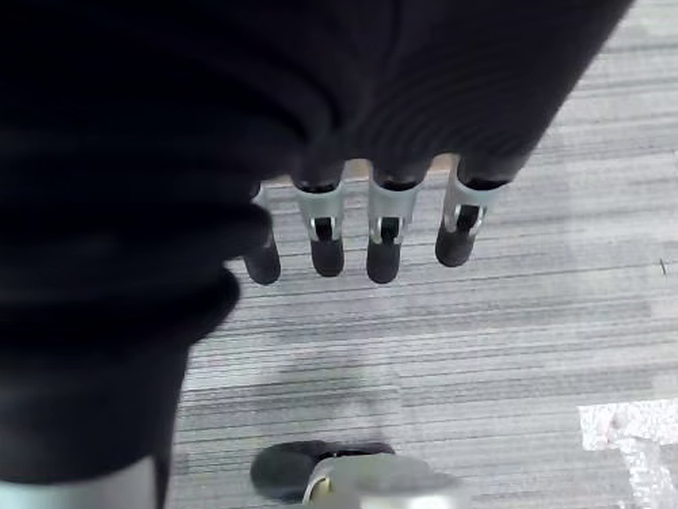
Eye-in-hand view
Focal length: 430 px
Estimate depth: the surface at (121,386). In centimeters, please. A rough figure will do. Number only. 6
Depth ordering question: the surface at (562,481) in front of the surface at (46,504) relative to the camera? no
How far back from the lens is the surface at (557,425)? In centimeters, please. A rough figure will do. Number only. 52
